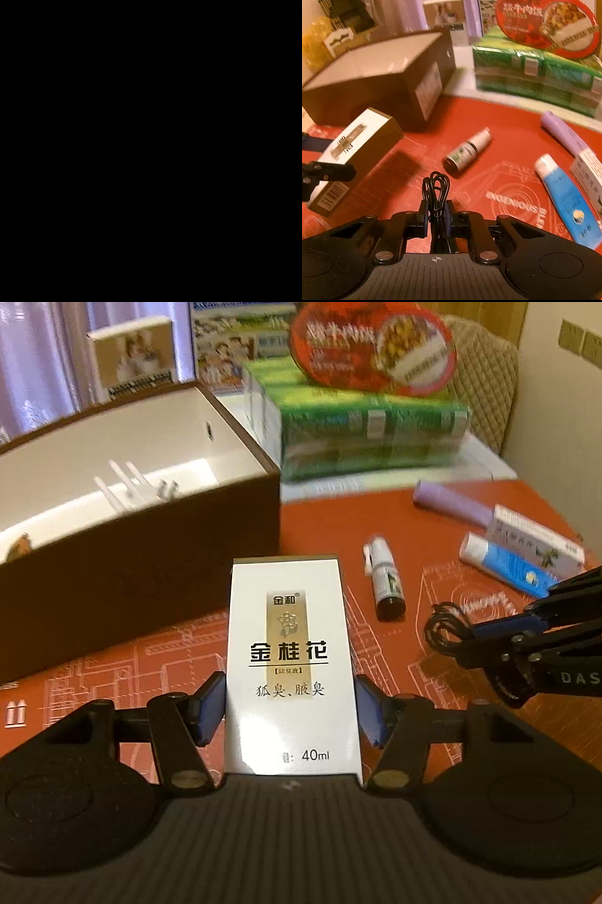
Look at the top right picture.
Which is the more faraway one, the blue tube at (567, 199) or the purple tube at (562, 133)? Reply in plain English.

Between the blue tube at (567, 199) and the purple tube at (562, 133), the object deeper in the scene is the purple tube.

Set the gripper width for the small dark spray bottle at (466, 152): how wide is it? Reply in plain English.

In reality, the small dark spray bottle at (466, 152) is 2.9cm wide.

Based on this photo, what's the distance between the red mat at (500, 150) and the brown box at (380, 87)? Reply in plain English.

Taking depth into account, the red mat at (500, 150) and the brown box at (380, 87) are 19.9cm apart.

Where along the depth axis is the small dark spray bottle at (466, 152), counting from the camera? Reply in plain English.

The z-distance from the camera to the small dark spray bottle at (466, 152) is 23.0cm.

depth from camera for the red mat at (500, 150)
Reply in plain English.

Looking through the camera, the red mat at (500, 150) is about 24.8cm away.

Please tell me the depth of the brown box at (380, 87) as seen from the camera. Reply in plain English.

The brown box at (380, 87) has a depth from the camera of 24.0cm.

